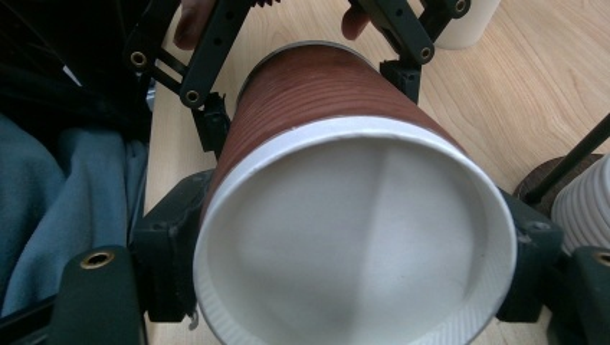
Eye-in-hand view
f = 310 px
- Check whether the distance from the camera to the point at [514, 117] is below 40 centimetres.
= Yes.
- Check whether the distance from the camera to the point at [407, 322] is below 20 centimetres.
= Yes.
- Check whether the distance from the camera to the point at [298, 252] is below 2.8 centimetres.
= No.
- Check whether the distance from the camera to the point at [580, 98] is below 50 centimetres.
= Yes.
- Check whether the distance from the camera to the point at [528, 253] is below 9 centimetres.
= Yes.
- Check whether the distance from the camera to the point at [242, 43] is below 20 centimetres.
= No.
